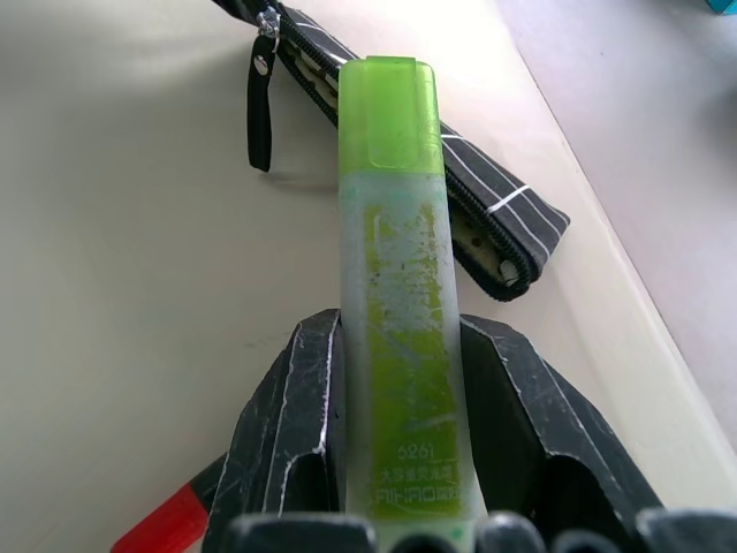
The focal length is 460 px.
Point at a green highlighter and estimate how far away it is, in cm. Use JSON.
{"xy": [412, 483], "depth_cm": 7.9}
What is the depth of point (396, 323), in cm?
8.8
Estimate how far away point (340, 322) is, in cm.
9.2
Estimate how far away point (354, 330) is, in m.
0.089
